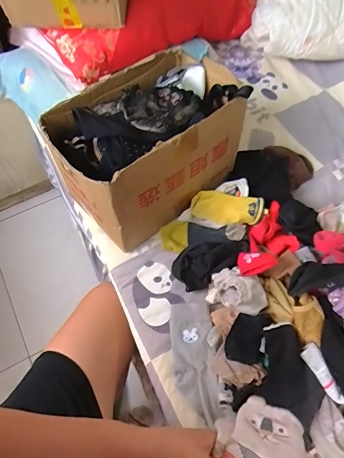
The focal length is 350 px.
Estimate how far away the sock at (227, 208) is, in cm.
67.0
